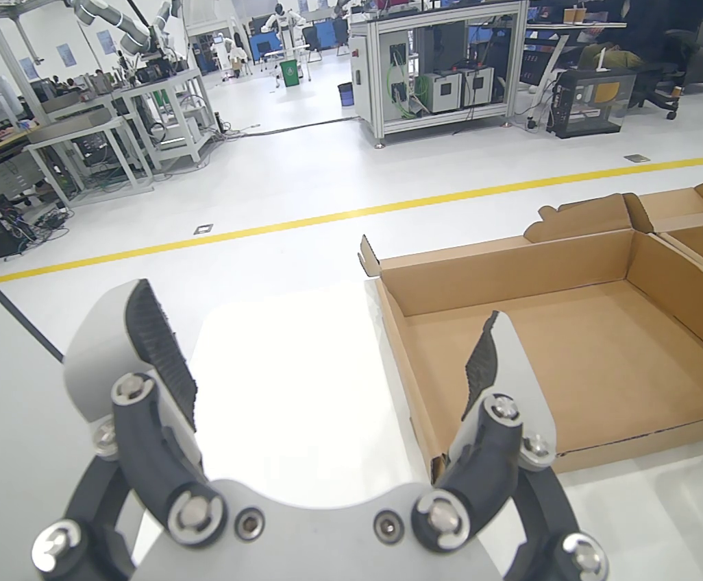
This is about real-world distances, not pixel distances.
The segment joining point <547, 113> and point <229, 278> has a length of 2939 mm.
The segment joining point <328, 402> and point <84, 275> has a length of 2358 mm.
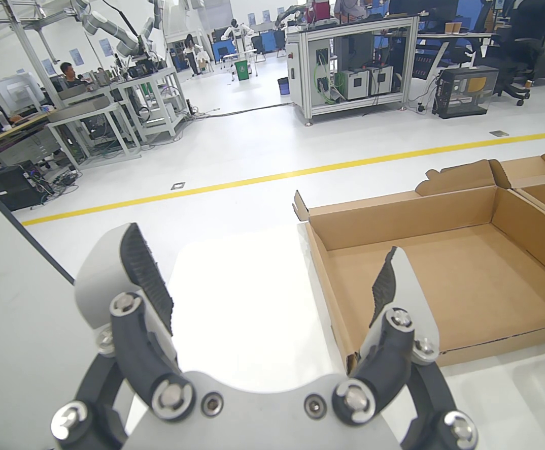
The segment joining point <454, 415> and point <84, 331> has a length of 685 mm.
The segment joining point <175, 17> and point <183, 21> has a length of 194 mm.
